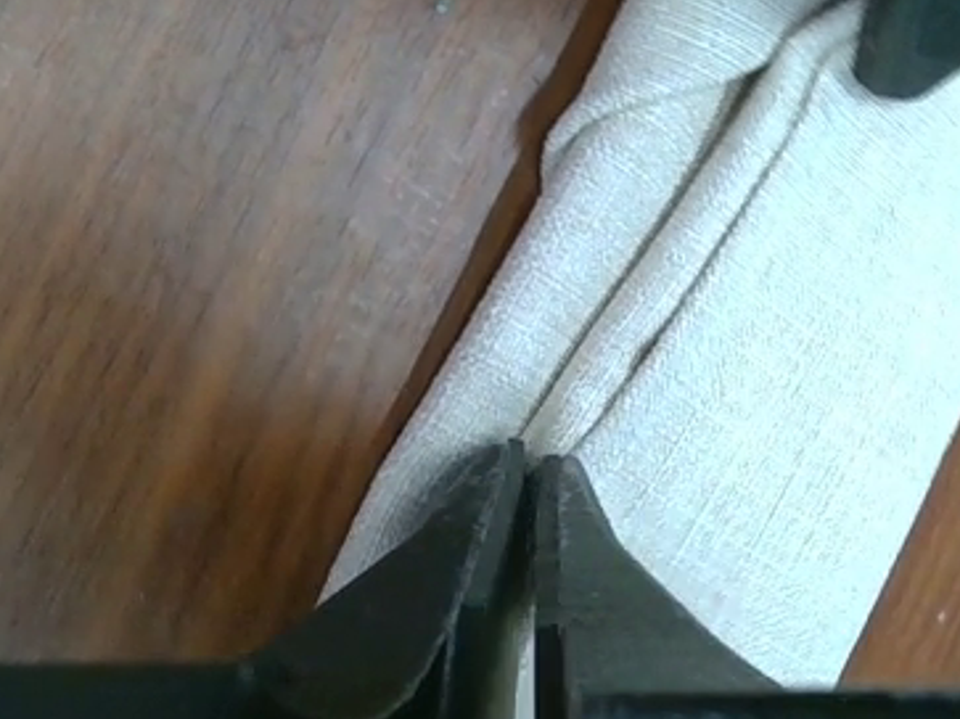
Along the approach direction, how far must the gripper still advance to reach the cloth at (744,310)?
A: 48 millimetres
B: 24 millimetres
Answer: B: 24 millimetres
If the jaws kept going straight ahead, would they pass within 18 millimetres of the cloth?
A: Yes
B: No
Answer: B: No
